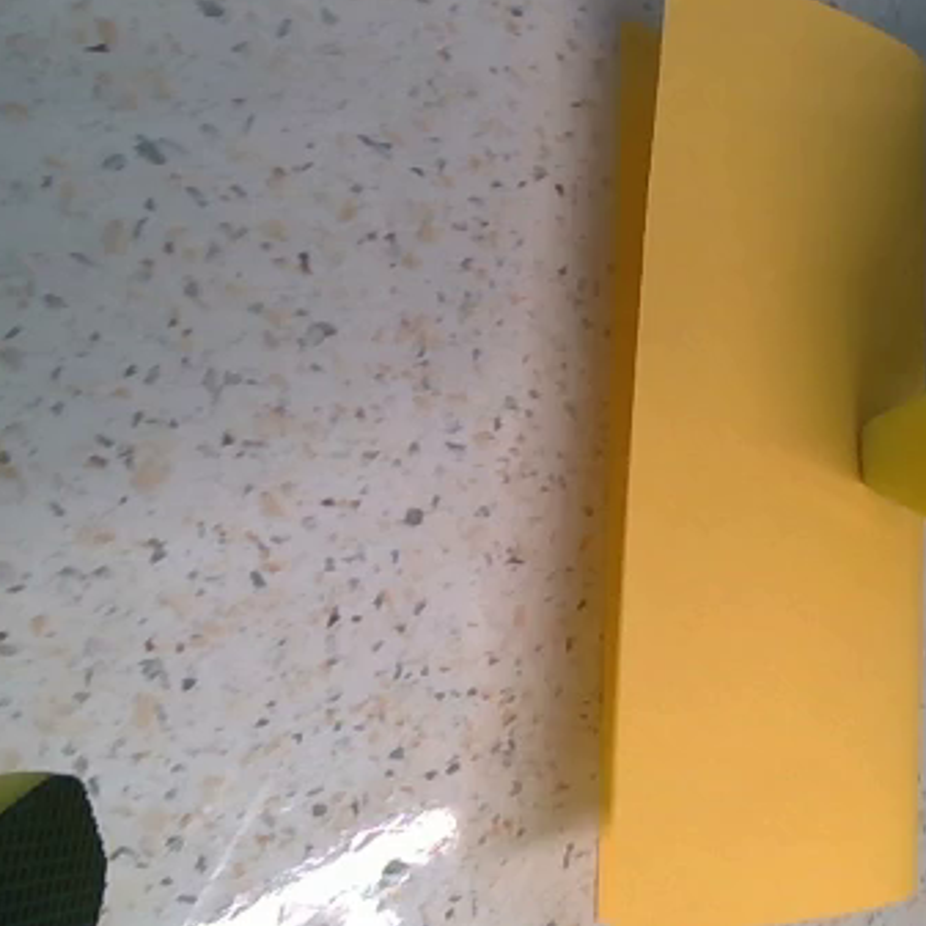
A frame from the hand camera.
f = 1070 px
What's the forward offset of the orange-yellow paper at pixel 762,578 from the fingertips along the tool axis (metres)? around 0.120 m
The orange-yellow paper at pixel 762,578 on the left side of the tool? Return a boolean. false
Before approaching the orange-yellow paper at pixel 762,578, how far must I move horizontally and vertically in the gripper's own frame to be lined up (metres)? 0.035 m right / 0.055 m down
